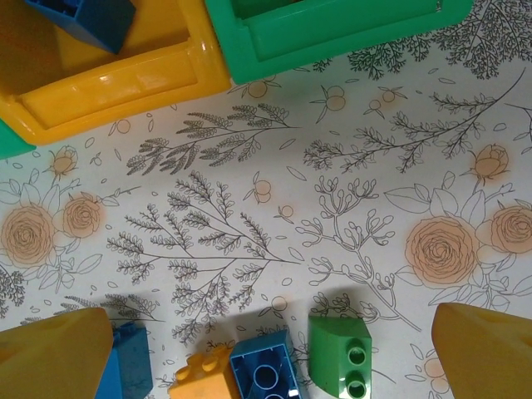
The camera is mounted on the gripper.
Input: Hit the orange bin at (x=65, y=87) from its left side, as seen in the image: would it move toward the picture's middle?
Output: yes
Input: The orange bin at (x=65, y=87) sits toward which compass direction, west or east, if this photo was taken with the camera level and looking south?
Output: east
